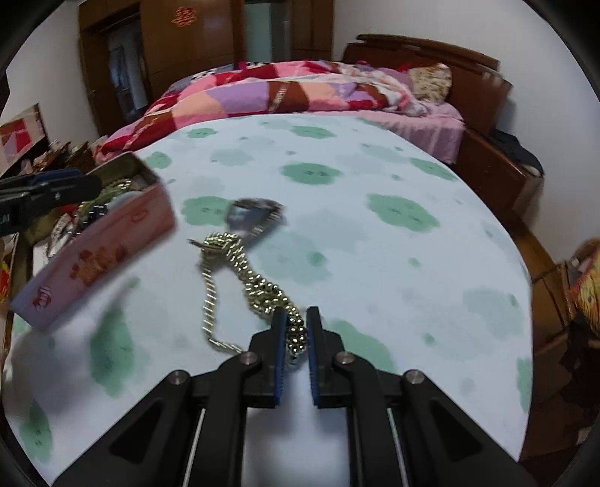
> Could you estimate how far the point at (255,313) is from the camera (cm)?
The point at (255,313) sits about 14.0 cm away.
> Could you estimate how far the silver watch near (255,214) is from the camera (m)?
Close to 0.184 m.
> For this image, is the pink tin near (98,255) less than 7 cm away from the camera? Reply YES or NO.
NO
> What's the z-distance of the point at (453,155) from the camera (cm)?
I'd say 109.2 cm.
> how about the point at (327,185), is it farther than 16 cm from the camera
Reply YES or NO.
YES
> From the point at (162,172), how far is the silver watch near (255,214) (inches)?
Approximately 7.4 in.
